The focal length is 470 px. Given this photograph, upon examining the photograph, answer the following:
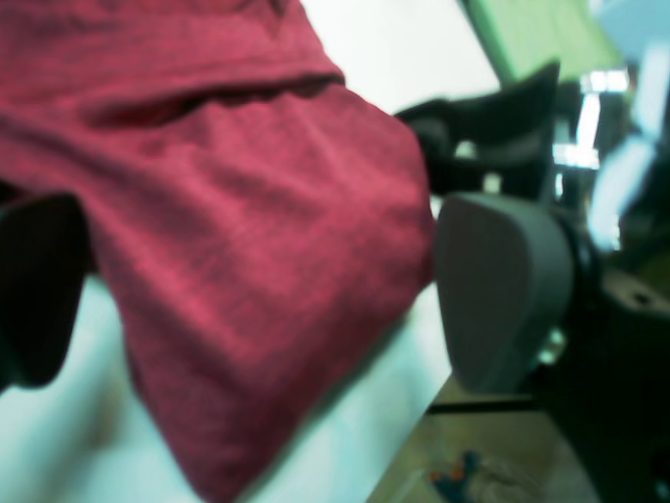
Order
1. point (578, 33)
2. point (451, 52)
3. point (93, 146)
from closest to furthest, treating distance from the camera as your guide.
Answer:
point (93, 146) → point (451, 52) → point (578, 33)

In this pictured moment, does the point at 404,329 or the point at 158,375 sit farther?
the point at 404,329

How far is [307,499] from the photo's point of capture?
0.613 ft

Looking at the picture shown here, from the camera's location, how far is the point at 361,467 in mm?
210

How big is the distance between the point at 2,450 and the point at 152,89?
128 millimetres

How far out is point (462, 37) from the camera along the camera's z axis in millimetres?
430

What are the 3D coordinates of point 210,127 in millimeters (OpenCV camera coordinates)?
(-48, -47, 175)

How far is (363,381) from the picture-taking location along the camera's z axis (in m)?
0.225

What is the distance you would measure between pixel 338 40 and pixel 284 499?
0.874 feet

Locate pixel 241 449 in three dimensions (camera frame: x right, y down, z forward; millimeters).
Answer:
(-30, 64, 147)

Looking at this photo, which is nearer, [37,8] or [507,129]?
[37,8]

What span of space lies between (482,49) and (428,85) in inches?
4.79

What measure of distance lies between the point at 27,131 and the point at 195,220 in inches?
2.31

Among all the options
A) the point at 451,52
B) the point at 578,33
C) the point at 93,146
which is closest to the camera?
the point at 93,146

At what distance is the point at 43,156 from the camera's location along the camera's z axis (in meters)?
0.135

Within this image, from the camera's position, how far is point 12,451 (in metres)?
0.122

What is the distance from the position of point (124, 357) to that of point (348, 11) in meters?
0.276

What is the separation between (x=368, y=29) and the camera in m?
0.334

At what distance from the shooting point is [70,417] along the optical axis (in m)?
0.135

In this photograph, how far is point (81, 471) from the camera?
133 mm

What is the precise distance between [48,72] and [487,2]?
442 millimetres

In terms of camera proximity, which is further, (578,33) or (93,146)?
(578,33)

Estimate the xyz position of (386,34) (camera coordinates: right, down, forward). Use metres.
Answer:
(0.036, -0.158, 0.349)
